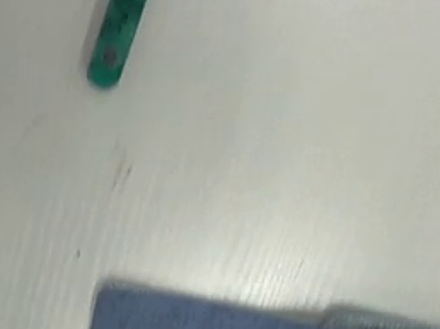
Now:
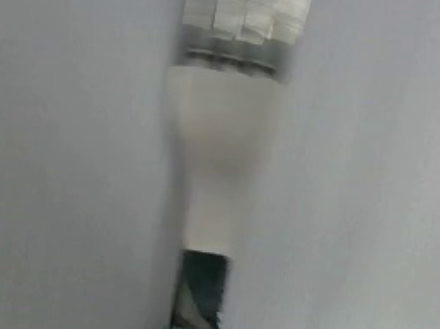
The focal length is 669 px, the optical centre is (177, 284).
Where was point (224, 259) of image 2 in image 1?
out of view
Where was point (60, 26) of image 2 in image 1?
out of view
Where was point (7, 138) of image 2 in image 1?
out of view
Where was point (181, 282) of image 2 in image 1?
out of view
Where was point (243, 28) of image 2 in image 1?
out of view
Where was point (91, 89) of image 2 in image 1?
out of view
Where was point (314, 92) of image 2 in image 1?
out of view
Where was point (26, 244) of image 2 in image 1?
out of view
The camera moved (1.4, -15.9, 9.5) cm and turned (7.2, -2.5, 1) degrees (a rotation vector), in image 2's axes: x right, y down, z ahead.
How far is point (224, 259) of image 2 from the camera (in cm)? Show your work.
In image 1: out of view, so can't triangulate
Estimated depth: about 14.5 cm
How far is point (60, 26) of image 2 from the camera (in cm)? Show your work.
In image 1: out of view, so can't triangulate
Estimated depth: about 13.6 cm
